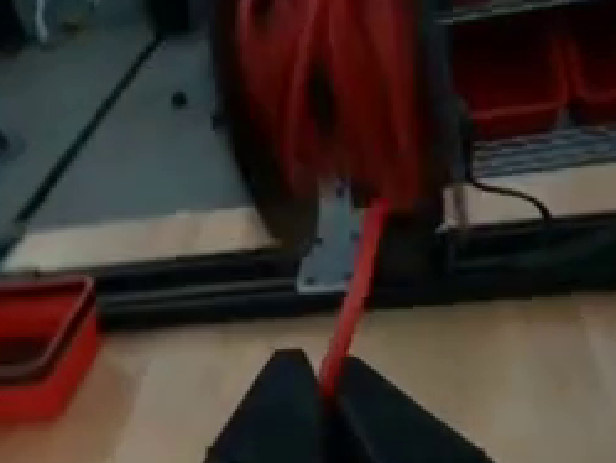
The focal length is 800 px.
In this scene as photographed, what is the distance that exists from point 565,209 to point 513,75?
1.268 m

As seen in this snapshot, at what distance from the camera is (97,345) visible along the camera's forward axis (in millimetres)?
594

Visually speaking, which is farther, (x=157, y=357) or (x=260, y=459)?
(x=157, y=357)

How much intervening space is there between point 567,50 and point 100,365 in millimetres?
1489

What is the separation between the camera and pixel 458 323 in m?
0.553

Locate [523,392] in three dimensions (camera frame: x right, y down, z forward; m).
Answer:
(0.128, 0.096, 0.484)

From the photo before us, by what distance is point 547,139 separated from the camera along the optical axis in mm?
1772

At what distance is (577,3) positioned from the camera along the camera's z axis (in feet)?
5.844

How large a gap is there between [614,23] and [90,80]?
2630mm

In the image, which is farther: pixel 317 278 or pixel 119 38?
pixel 119 38

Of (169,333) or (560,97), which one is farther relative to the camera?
(560,97)

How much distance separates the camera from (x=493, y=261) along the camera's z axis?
574 millimetres

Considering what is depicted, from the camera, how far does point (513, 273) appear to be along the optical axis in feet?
1.836

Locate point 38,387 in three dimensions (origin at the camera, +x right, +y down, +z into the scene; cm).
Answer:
(-17.8, 10.2, 51.3)

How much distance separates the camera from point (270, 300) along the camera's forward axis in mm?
589

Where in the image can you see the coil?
[332, 38]

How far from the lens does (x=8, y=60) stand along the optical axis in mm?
4397

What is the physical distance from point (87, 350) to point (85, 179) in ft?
7.607
